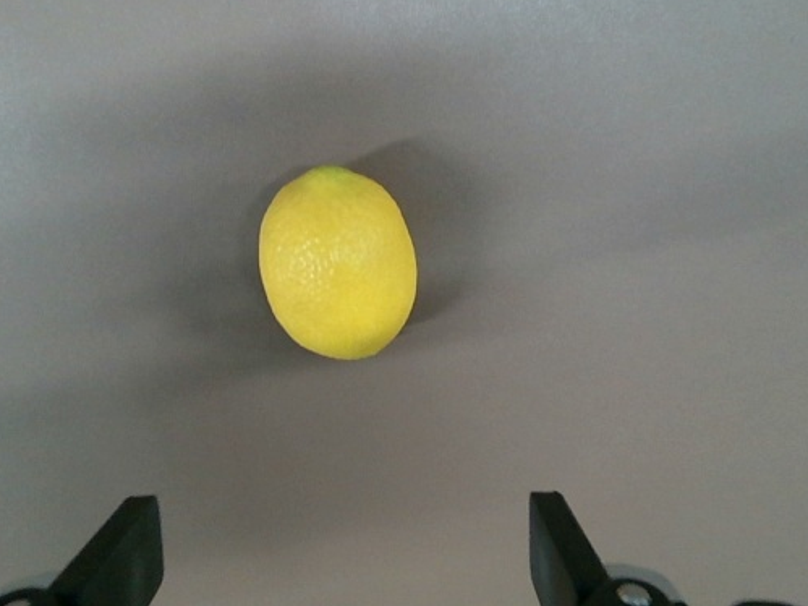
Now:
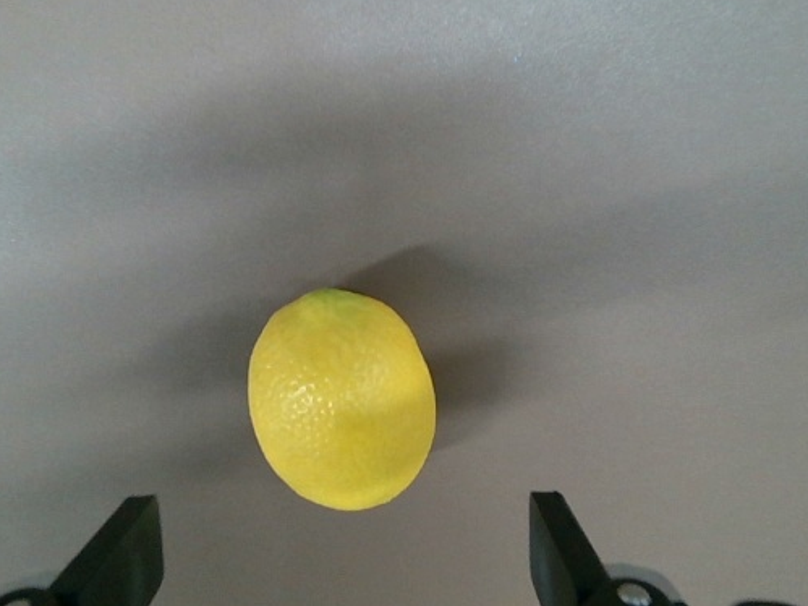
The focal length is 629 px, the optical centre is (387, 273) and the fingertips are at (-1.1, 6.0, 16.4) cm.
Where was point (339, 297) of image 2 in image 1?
[339, 171]
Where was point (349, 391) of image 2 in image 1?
[347, 246]
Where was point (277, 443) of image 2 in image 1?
[284, 292]
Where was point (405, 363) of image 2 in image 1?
[393, 228]
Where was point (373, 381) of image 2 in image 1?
[366, 239]
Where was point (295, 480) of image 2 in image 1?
[297, 327]
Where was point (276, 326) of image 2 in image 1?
[284, 195]
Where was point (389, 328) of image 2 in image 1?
[381, 198]
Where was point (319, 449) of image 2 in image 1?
[320, 295]
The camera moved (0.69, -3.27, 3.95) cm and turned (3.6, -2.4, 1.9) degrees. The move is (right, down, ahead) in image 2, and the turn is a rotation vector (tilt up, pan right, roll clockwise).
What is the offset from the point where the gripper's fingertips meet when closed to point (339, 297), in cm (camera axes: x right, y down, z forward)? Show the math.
Same point in image 1: (339, 171)
Lens distortion: small
With the camera's turn undone = (339, 171) rotated by (-3.6, 2.4, -1.9) degrees = (363, 213)
Disparity in y = 213 − 297 = -84 px
Pixels from centre = 213 − 273 = -60 px
Depth = (focal length × move down − pixels from centre × move ahead) ÷ disparity = (629 × (-3.27) − (-60) × 3.95) ÷ (-84) = (-2056.83 − (-237)) ÷ (-84) = -1819.83 ÷ (-84) = 21.7 cm
Right of the camera = (x − centre x) × depth ÷ focal length = (339 − 387) × 21.7 ÷ 629 = -1.7 cm
Down from the camera = (y − centre y) × depth ÷ focal length = (297 − 273) × 21.7 ÷ 629 = 0.8 cm
From the fingertips = (right, down, depth) − fingertips = (-1.7, 0.8, 21.7) − (-1.1, 6.0, 16.4) = (-0.6, -5.2, 5.3) cm
Between the fingers? no
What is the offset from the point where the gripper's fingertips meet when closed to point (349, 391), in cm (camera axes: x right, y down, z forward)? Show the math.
Same point in image 1: (347, 246)
Lens distortion: small
With the camera's turn undone = (347, 246) rotated by (-3.6, 2.4, -1.9) degrees = (373, 286)
Disparity in y = 286 − 391 = -105 px
Pixels from centre = 286 − 273 = 13 px
Depth = (focal length × move down − pixels from centre × move ahead) ÷ disparity = (629 × (-3.27) − 13 × 3.95) ÷ (-105) = (-2056.83 − 51.35) ÷ (-105) = -2108.18 ÷ (-105) = 20.1 cm
Right of the camera = (x − centre x) × depth ÷ focal length = (349 − 387) × 20.1 ÷ 629 = -1.2 cm
Down from the camera = (y − centre y) × depth ÷ focal length = (391 − 273) × 20.1 ÷ 629 = 3.8 cm
From the fingertips = (right, down, depth) − fingertips = (-1.2, 3.8, 20.1) − (-1.1, 6.0, 16.4) = (-0.1, -2.2, 3.7) cm
Between the fingers? no
